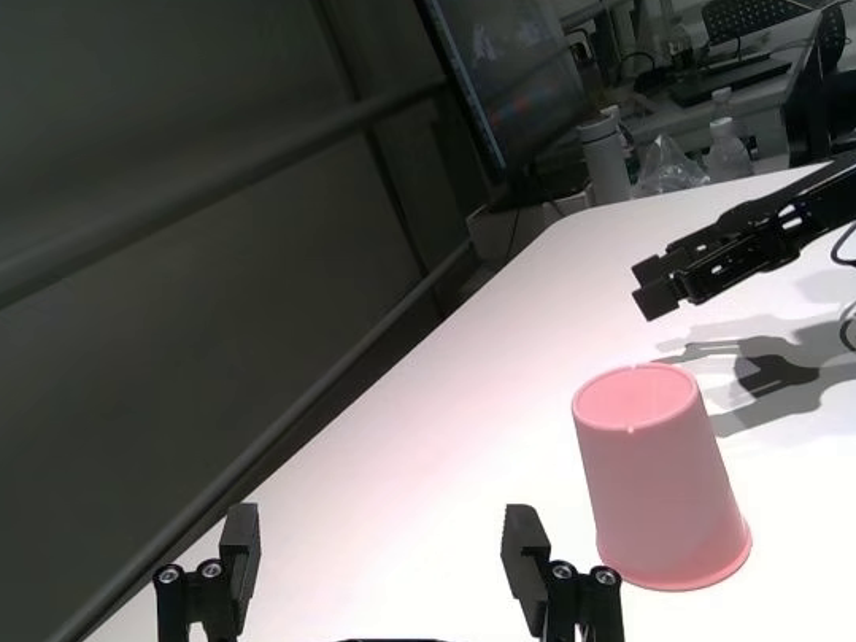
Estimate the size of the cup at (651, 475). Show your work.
True size ≈ 9.9 cm
Edges: (616, 369), (689, 589)
Size in pixels = √((689 − 616)² + (589 − 369)²) = 232 px
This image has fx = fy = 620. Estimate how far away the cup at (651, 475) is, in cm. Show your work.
Distance = focal length × true size / size in pixels = 620 × 9.9 / 232 = 26.5 cm
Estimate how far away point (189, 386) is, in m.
1.016
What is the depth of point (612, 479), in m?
0.260
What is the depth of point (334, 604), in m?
0.348
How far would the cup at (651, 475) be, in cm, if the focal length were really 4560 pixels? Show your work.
Distance = focal length × true size / size in pixels = 4560 × 9.9 / 232 = 194.6 cm
